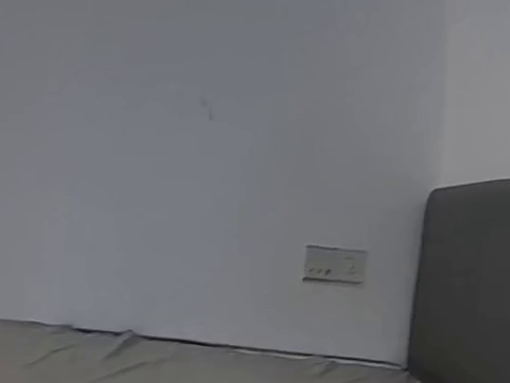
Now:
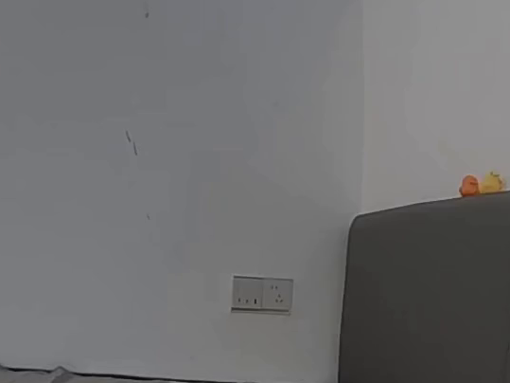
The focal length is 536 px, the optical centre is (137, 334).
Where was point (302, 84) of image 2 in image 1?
[380, 52]
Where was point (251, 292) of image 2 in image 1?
[323, 262]
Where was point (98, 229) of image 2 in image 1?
[171, 194]
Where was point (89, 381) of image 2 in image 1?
[157, 345]
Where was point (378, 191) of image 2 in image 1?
[457, 164]
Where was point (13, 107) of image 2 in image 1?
[86, 71]
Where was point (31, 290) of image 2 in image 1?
[103, 253]
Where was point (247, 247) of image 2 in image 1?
[321, 217]
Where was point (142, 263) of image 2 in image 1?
[214, 229]
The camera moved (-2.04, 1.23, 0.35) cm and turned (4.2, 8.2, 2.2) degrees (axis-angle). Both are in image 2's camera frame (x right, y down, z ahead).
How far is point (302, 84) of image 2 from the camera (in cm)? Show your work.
Same point in image 1: (380, 52)
Lens distortion: too large to triangulate
Estimated depth: about 140.1 cm
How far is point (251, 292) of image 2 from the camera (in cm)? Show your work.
Same point in image 1: (323, 262)
Lens distortion: too large to triangulate
Estimated depth: about 147.8 cm
